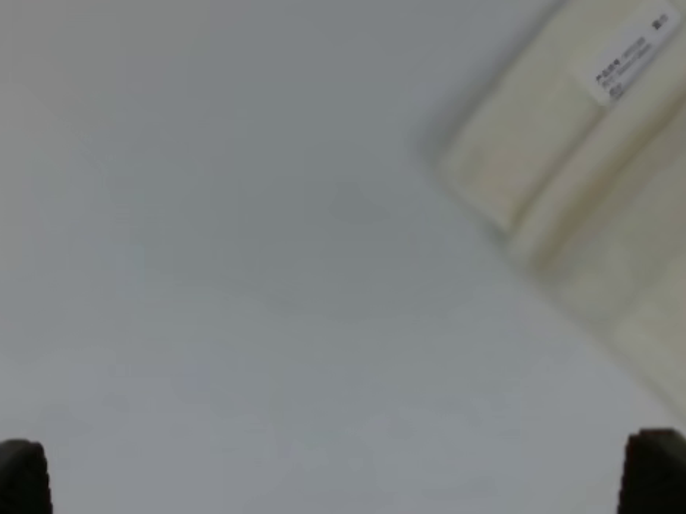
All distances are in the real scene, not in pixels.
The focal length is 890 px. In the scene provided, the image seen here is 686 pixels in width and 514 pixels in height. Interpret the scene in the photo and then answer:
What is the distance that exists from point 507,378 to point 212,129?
0.11 m

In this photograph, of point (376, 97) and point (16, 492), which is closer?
point (16, 492)

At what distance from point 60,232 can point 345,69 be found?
0.09 m

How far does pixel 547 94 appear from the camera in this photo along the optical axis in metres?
0.24

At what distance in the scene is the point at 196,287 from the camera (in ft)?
0.80

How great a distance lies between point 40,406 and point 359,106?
120 mm

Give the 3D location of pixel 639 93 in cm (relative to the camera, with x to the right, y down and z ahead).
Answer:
(7.8, -4.3, 24.0)

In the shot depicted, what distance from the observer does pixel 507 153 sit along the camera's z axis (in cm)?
24.1

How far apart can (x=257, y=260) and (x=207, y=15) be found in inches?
2.60

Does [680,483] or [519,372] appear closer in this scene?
[680,483]

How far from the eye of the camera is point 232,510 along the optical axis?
0.25 meters

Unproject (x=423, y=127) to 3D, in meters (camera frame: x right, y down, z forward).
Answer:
(0.022, -0.035, 0.238)

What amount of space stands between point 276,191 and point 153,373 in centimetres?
6.1

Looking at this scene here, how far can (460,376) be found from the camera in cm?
25.1

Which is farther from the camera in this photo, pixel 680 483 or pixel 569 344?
pixel 569 344

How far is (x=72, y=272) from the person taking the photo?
241mm

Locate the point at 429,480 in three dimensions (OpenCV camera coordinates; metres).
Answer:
(0.025, 0.064, 0.255)

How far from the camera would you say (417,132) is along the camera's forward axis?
23.9 centimetres

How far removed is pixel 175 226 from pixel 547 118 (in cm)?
10.4

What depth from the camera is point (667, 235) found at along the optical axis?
9.72 inches

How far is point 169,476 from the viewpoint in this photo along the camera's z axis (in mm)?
250
